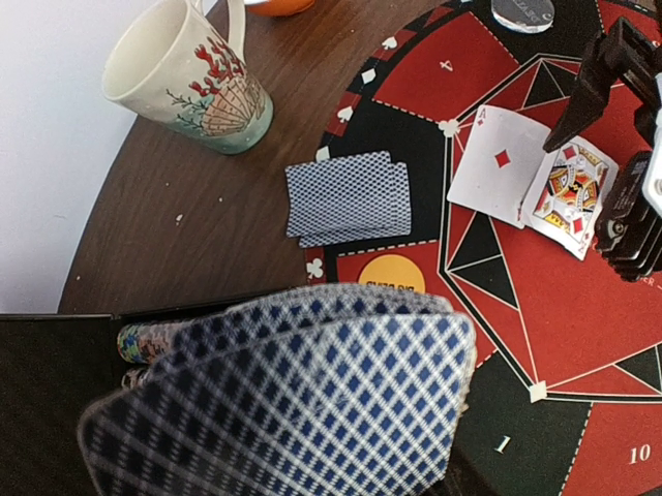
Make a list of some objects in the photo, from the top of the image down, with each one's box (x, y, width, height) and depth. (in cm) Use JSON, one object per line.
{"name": "ceramic mug", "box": [102, 0, 171, 155], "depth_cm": 18.1}
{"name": "red black game mat", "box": [306, 0, 356, 496], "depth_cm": 19.6}
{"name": "yellow round button", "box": [359, 254, 66, 38], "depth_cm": 24.4}
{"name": "poker chip stack", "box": [117, 321, 70, 43], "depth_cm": 26.6}

